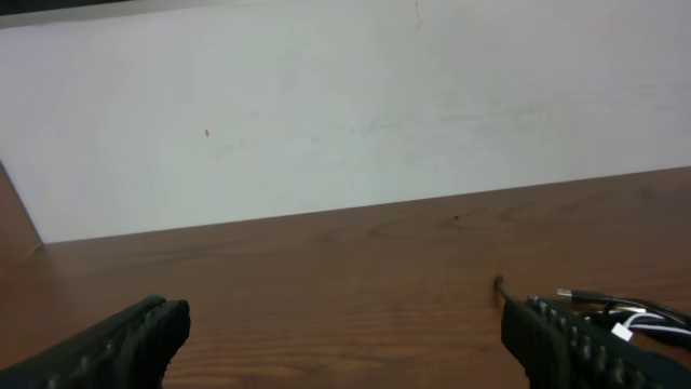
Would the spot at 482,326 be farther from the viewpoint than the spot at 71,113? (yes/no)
No.
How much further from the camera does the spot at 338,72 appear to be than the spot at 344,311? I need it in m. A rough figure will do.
0.17 metres.
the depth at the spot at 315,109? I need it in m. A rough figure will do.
0.58 metres.
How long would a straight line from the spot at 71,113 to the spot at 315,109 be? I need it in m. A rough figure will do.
0.40 metres.
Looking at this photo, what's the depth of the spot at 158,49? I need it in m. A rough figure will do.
0.54 metres.
